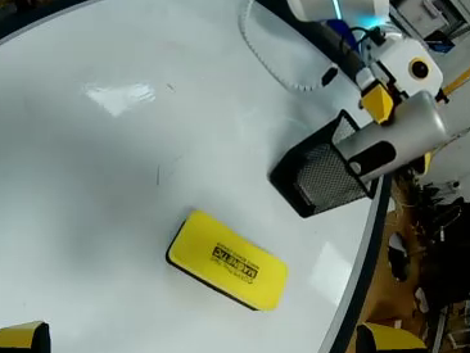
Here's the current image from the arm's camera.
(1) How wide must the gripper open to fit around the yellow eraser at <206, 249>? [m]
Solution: 0.049 m
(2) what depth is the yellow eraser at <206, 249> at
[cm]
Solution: 22.2 cm
